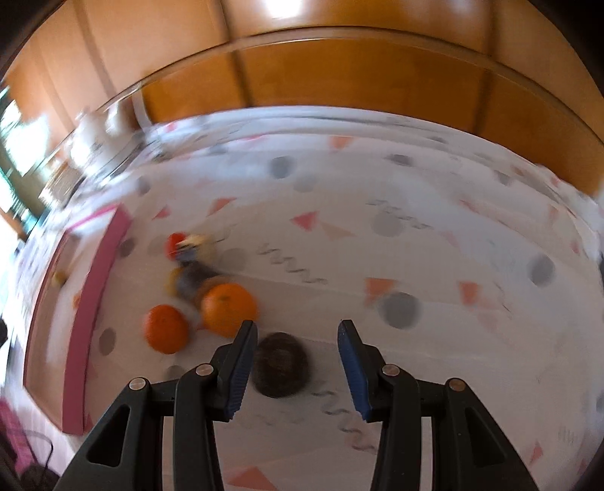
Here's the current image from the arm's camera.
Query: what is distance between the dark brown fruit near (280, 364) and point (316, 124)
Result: 30.5 centimetres
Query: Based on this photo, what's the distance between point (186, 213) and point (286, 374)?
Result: 21.5 centimetres
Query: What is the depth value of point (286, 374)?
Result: 13.3 centimetres
